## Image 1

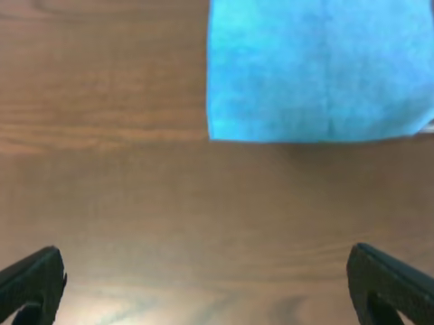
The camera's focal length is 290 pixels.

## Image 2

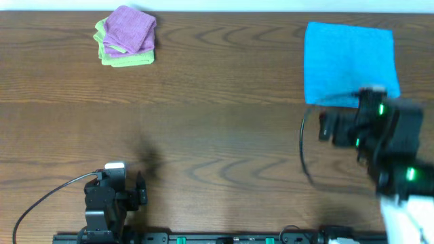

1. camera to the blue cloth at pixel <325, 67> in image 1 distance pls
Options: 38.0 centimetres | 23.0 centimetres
38.0 centimetres
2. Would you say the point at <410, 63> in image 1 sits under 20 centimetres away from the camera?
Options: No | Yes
No
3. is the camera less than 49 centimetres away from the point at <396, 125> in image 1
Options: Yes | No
Yes
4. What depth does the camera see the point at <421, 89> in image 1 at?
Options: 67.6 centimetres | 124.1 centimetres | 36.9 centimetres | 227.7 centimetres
36.9 centimetres
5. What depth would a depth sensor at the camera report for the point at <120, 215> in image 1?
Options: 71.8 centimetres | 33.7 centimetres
33.7 centimetres
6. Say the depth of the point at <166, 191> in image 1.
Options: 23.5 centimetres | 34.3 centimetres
34.3 centimetres
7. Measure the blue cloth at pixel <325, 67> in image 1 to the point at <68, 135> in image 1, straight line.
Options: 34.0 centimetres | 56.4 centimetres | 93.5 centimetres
34.0 centimetres
